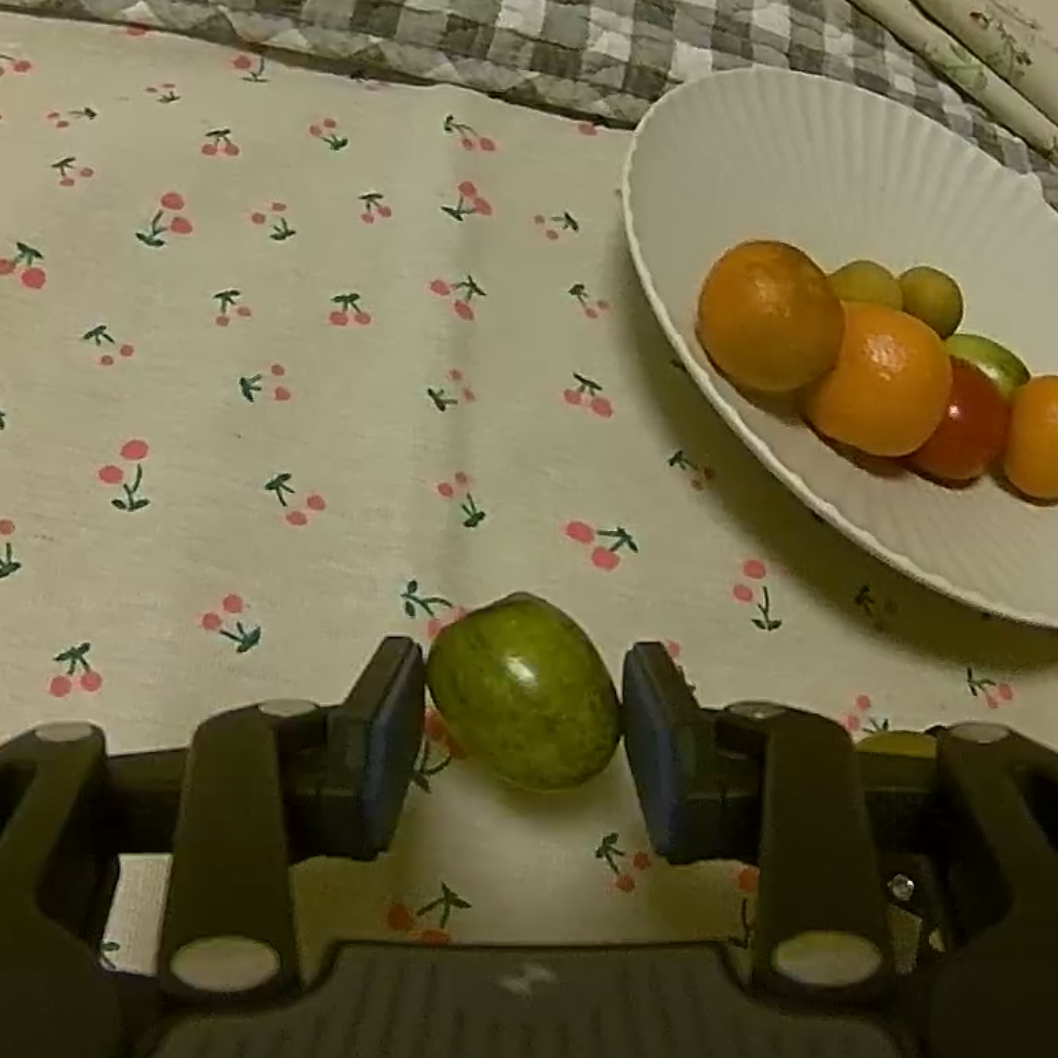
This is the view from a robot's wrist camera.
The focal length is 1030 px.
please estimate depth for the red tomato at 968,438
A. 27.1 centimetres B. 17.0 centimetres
A. 27.1 centimetres
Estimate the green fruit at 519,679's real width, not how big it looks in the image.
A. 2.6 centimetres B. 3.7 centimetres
A. 2.6 centimetres
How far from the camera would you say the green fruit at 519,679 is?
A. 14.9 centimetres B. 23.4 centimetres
A. 14.9 centimetres
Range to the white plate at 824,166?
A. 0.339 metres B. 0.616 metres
A. 0.339 metres
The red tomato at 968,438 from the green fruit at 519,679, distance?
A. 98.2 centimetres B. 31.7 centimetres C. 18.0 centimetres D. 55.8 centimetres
C. 18.0 centimetres
